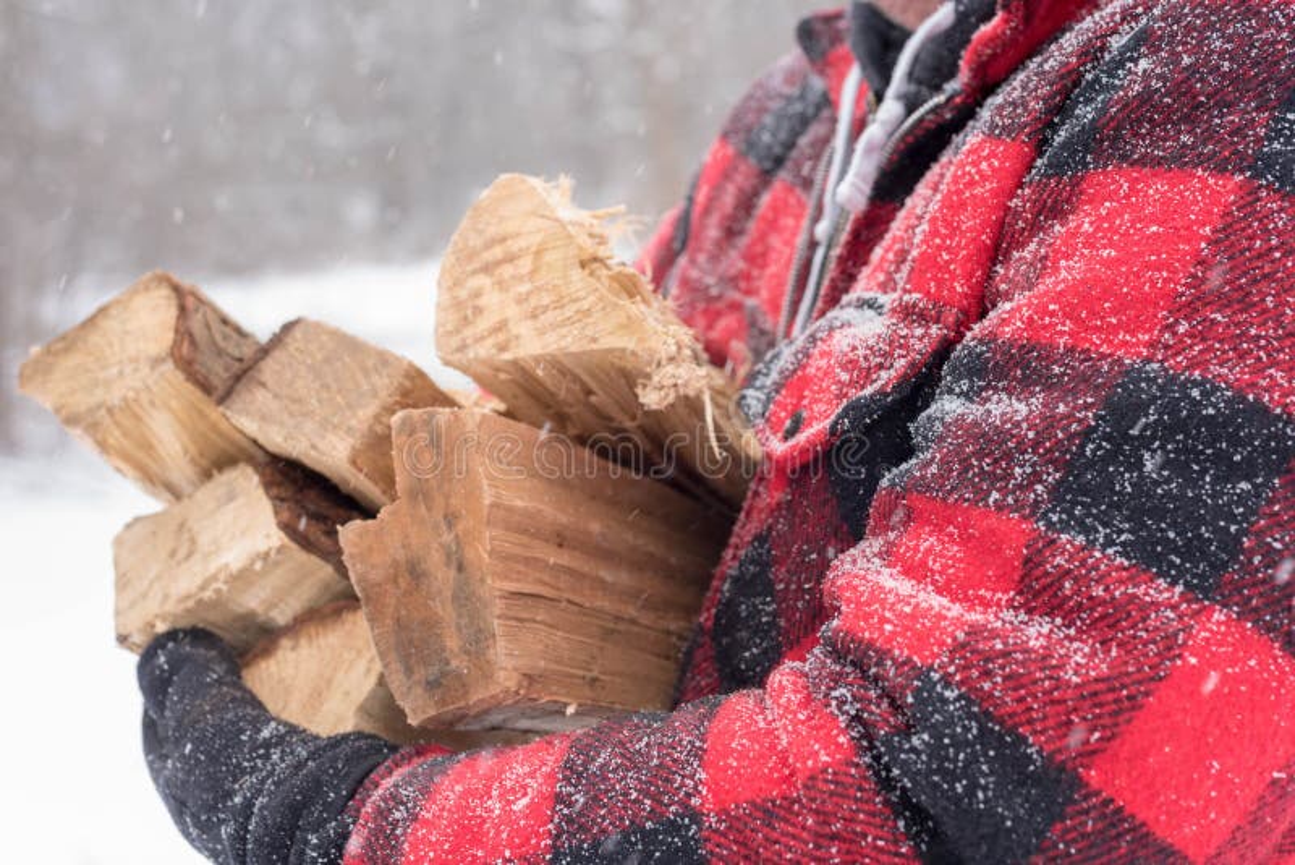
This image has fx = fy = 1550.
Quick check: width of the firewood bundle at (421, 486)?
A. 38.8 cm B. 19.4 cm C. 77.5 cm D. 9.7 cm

A

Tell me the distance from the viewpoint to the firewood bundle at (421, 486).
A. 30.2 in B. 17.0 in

A

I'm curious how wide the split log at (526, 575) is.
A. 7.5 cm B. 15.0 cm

B

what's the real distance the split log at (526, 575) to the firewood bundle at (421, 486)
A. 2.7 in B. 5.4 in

A

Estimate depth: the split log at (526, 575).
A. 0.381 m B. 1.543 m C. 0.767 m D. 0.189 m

C

